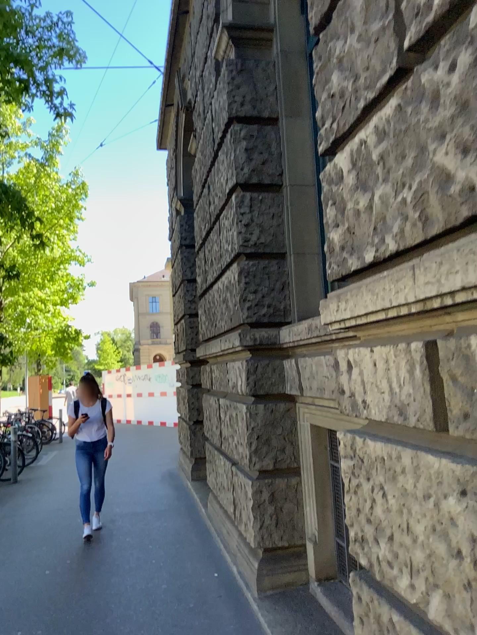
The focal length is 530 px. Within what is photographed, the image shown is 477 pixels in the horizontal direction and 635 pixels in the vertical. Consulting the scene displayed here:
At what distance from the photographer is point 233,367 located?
13.0ft

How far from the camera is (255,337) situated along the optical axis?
3.76 m

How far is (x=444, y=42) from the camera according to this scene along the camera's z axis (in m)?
1.28

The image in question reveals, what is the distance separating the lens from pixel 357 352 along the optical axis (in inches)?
72.0

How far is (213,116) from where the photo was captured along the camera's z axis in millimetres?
4434

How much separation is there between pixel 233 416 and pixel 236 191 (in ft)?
5.49

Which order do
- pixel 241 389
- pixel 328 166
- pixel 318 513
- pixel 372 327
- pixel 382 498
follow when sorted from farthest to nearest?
1. pixel 241 389
2. pixel 318 513
3. pixel 328 166
4. pixel 372 327
5. pixel 382 498

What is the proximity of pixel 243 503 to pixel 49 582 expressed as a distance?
5.49 ft

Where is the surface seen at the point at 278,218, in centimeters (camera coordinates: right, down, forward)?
(28, -71, 386)

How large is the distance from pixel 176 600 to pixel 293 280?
7.75ft

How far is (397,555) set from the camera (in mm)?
1583

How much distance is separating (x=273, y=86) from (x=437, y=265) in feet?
10.1

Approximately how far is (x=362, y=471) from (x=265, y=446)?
1.94 meters

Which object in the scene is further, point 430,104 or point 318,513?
point 318,513

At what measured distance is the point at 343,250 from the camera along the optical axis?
1.90 meters

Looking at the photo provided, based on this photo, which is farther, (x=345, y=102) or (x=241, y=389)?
(x=241, y=389)

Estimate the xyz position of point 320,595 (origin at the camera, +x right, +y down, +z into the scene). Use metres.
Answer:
(0.49, 1.70, 3.18)

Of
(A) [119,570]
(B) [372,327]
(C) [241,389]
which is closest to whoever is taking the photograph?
(B) [372,327]

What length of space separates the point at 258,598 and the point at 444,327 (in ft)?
8.93

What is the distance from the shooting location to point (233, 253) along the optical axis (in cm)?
390

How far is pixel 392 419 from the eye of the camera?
161 centimetres

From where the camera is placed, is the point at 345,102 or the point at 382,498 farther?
the point at 345,102

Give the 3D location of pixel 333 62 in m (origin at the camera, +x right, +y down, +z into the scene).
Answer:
(0.35, -0.95, 1.96)
